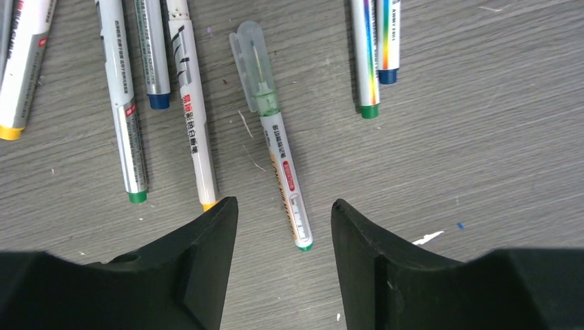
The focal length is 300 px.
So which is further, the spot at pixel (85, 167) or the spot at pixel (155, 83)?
the spot at pixel (85, 167)
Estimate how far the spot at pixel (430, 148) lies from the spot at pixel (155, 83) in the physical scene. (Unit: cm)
15.6 cm
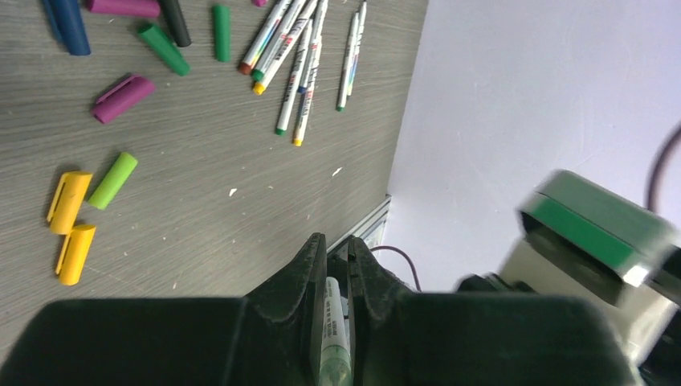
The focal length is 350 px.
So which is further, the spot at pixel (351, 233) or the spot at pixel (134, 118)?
the spot at pixel (351, 233)
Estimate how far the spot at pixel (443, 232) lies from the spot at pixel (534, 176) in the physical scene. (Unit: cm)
23.7 cm
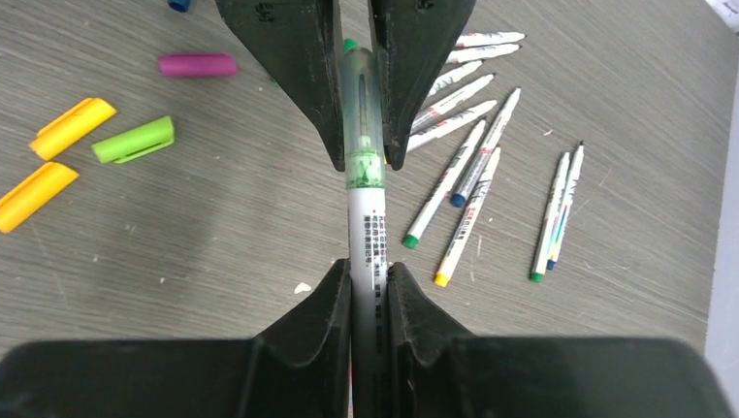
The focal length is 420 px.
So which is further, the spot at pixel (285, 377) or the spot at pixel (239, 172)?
the spot at pixel (239, 172)
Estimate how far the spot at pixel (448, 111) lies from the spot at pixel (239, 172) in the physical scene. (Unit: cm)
16.7 cm
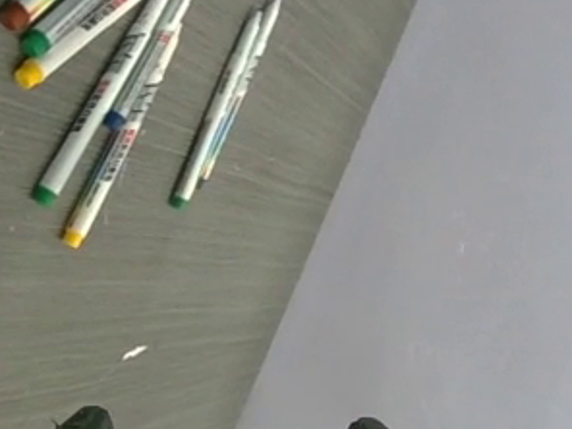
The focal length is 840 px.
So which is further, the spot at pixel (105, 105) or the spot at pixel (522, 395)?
the spot at pixel (522, 395)
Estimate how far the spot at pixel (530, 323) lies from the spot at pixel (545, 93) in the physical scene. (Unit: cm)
20.6 cm
